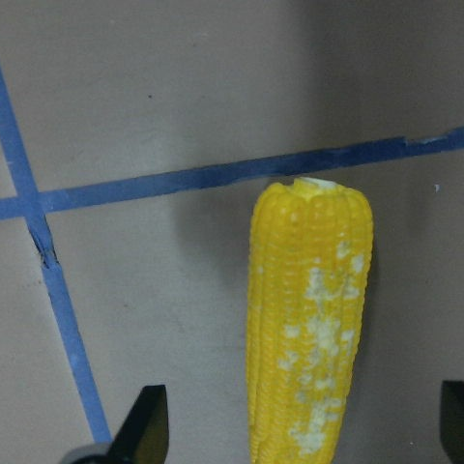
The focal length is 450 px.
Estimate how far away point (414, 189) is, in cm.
20.8
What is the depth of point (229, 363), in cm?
23.4
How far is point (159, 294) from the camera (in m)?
0.220
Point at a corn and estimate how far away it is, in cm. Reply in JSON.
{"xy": [311, 232], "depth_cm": 16.9}
